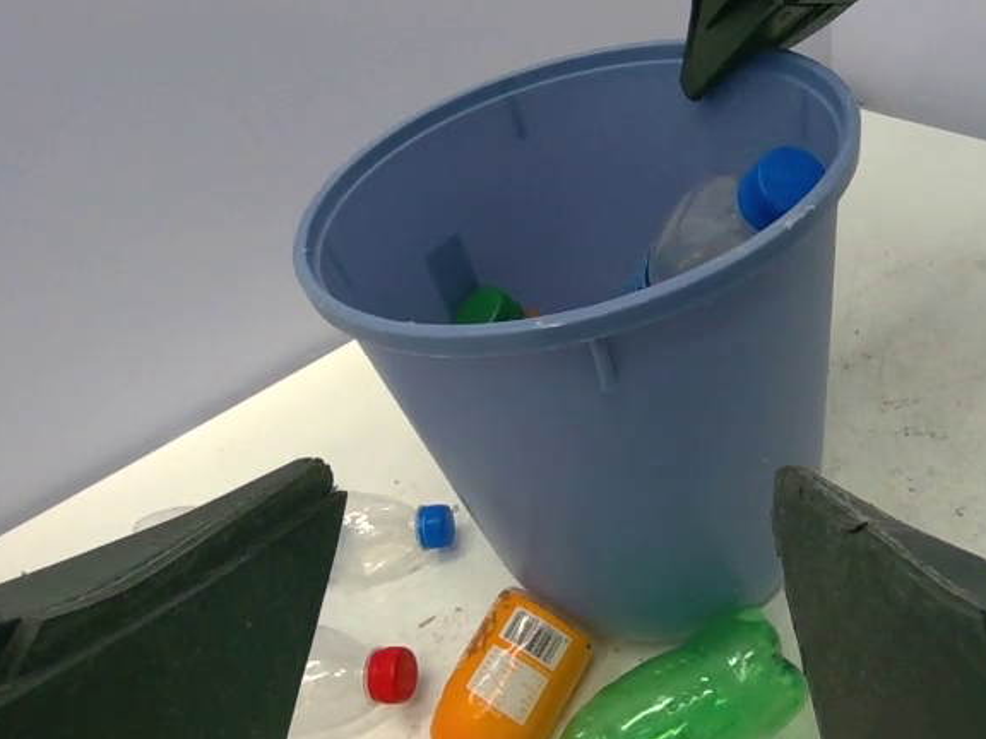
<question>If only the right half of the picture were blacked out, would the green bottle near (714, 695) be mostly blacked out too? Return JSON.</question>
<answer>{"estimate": "yes"}</answer>
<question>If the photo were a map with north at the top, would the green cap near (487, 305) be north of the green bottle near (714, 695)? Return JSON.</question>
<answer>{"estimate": "yes"}</answer>
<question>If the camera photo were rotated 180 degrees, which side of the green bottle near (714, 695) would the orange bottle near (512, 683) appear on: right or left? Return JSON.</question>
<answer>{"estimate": "right"}</answer>
